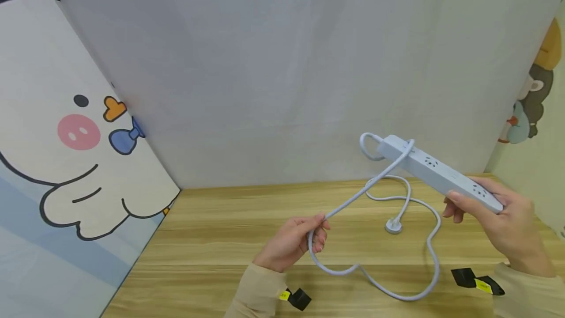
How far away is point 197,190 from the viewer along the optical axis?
30.57 inches

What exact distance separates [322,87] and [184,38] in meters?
0.38

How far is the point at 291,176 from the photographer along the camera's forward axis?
0.70m

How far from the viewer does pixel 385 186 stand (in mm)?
690

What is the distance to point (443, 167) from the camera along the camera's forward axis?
329mm

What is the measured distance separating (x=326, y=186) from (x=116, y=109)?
2.034ft

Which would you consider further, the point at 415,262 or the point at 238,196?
the point at 238,196

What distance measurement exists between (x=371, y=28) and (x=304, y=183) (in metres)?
0.48

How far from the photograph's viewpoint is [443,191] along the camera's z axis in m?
0.31

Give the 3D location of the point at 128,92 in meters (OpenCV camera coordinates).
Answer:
(-0.449, -0.211, 0.639)

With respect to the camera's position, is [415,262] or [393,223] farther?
[393,223]

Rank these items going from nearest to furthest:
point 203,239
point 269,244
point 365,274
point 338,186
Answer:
point 269,244 < point 365,274 < point 203,239 < point 338,186

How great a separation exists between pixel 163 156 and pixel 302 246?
55.8 cm

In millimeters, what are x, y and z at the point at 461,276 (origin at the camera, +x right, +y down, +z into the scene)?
(263, 194, 338)

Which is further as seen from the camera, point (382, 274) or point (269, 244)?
point (382, 274)

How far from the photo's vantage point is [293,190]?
0.70 m

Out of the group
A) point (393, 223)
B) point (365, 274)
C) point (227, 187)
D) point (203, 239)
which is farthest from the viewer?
point (227, 187)

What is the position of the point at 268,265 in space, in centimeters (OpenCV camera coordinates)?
(-3.0, 19.5, 37.5)

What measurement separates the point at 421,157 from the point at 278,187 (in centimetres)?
46.6

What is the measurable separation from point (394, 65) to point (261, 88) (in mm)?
336

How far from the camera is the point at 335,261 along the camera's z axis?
0.51 m

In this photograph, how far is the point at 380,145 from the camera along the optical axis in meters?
0.36

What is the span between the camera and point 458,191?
0.30 m
